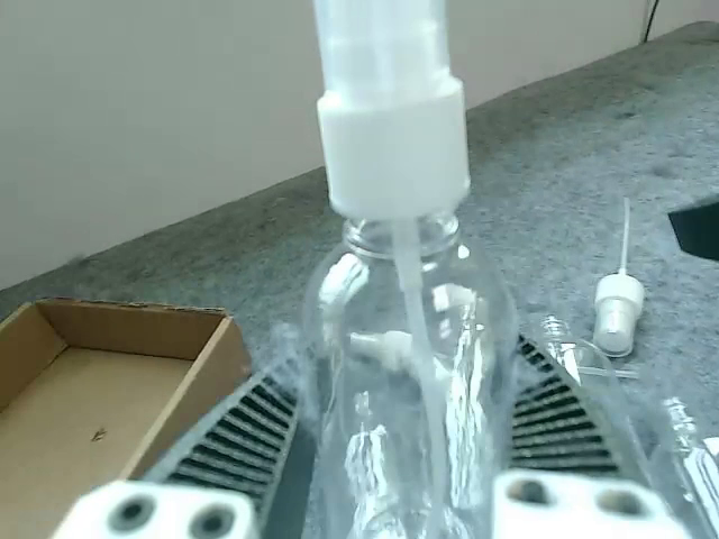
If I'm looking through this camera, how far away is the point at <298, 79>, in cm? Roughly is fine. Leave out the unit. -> 44
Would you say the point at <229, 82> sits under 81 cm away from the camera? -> Yes.
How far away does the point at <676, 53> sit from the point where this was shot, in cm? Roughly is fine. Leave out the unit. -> 58
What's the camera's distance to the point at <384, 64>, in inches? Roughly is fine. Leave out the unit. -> 3
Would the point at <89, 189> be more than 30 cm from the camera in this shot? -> Yes.
